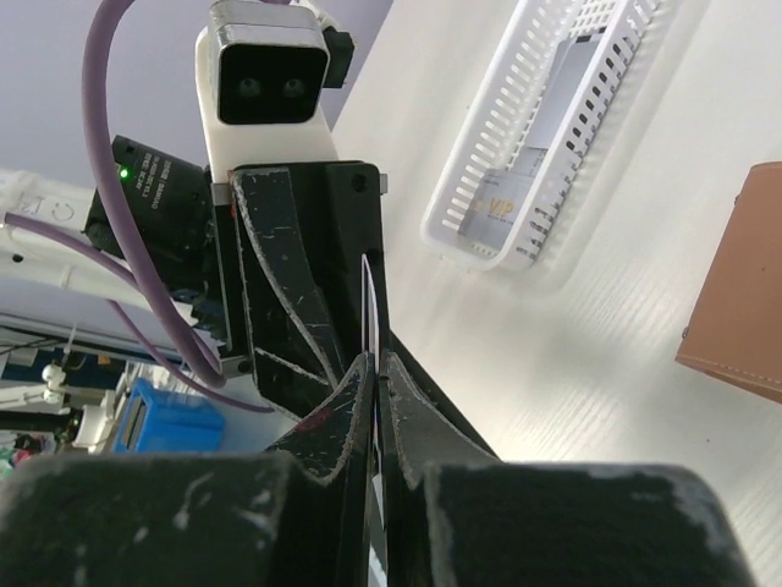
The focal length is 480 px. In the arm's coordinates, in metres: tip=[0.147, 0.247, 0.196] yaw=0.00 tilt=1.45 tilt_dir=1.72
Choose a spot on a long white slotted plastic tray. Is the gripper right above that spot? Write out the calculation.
Long white slotted plastic tray: pixel (504, 110)
Spot straight below the gripper: (652, 444)
Gap right in the picture: about -0.036 m
Gap up in the picture: about 0.266 m
Picture right, in the arm's axes = (cos(yaw), sin(yaw)) = (cos(0.00), sin(0.00)) = (1.000, 0.000)
Picture up, in the arm's axes = (-sin(yaw), cos(yaw)) = (0.000, 1.000)
Move = gap right * picture right + gap up * picture up = -0.036 * (1.000, 0.000) + 0.266 * (0.000, 1.000) = (-0.036, 0.266) m
New position = tip + move = (0.147, 0.247) + (-0.036, 0.266) = (0.111, 0.513) m
Length of the move = sqrt((-0.036)^2 + 0.266^2) = 0.268 m
Lined up (within 0.02 m)? 0.268 >= 0.02, so no
